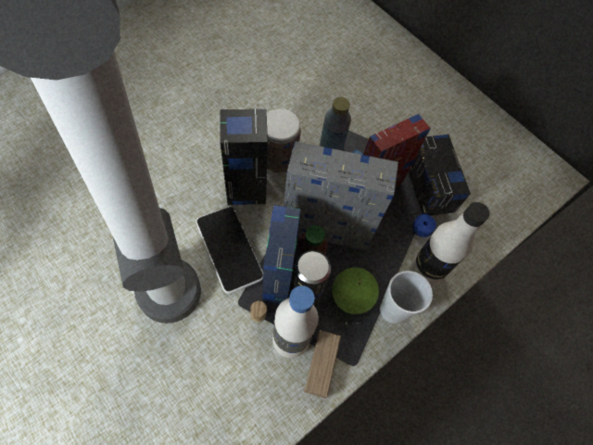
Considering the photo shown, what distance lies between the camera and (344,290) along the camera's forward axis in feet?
2.58

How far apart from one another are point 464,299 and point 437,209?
75.8 centimetres

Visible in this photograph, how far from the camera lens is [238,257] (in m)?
0.86

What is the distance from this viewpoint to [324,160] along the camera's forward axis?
721 mm

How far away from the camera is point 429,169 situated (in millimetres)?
886

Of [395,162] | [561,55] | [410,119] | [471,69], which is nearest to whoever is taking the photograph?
[395,162]

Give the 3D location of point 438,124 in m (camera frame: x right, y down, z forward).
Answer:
(0.293, -0.202, 1.028)

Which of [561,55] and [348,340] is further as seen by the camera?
[561,55]

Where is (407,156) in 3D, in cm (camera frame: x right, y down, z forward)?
(18.9, -11.3, 84.7)

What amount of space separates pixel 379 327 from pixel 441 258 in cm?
16.3

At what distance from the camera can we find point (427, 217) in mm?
905

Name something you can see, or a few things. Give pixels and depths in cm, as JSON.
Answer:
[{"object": "cylinder", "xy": [258, 311], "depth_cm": 79.3}, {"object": "cup", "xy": [406, 296], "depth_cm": 82.9}, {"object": "bottle", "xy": [295, 323], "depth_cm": 64.8}, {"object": "box", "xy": [245, 155], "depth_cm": 76.7}]

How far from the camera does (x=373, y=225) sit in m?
0.80

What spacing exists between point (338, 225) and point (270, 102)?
13.67 inches

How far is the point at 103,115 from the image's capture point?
14.62 inches

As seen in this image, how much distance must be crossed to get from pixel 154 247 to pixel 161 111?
0.48 meters

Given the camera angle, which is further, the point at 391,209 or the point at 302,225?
the point at 391,209

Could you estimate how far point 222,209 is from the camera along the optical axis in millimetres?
896
